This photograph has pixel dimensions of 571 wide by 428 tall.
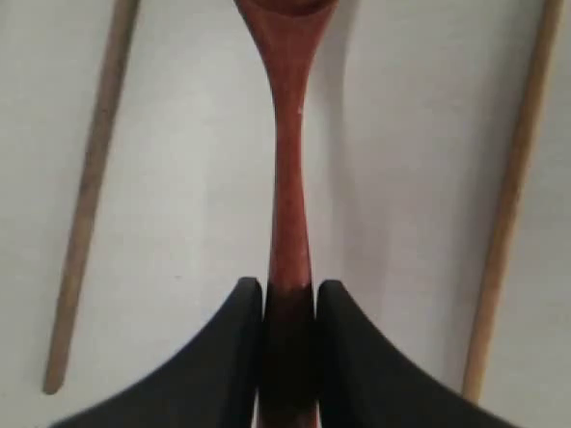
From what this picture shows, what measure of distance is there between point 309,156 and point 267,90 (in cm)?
2.8

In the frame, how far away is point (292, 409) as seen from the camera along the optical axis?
102 mm

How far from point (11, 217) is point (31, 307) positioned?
0.04 m

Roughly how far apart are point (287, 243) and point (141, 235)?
0.305 feet

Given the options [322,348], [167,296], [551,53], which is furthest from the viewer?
[167,296]

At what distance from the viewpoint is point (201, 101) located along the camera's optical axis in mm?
169

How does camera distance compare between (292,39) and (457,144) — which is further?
(457,144)

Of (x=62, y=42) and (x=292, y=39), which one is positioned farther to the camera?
(x=62, y=42)

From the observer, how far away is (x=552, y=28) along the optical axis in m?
0.15

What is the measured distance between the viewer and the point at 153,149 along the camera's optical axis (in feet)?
0.57

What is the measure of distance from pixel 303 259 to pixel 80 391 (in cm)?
14.3

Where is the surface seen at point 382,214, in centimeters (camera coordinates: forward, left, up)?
(17.1, -3.5, 0.0)

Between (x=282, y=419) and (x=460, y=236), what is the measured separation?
0.10m

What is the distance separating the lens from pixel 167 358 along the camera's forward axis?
7.64 inches

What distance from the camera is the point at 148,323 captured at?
19.1 cm

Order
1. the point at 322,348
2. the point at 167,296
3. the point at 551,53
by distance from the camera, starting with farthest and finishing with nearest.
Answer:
the point at 167,296
the point at 551,53
the point at 322,348

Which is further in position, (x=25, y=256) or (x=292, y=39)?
(x=25, y=256)

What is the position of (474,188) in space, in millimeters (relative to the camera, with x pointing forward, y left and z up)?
(165, -65, 9)

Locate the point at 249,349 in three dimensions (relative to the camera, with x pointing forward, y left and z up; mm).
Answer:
(85, 6, -24)

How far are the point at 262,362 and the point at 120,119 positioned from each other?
11.1cm

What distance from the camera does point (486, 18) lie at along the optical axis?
0.15 meters

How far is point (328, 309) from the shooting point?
0.10 meters

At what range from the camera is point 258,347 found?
9.9 centimetres
